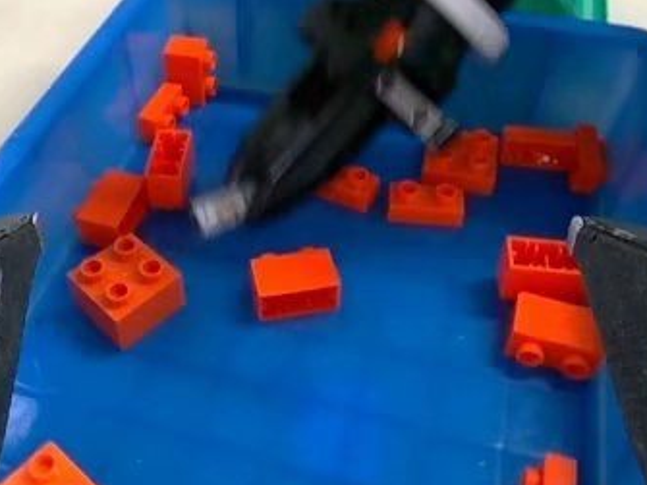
Measured from the camera, is the surface at (219, 12) farther than the surface at (6, 254)? yes
Would you say the surface at (441, 269) or the surface at (572, 410) is farther from the camera? Reply in plain English. The surface at (441, 269), by depth.
Is the camera more than 140 millimetres away from the surface at (33, 130)? yes
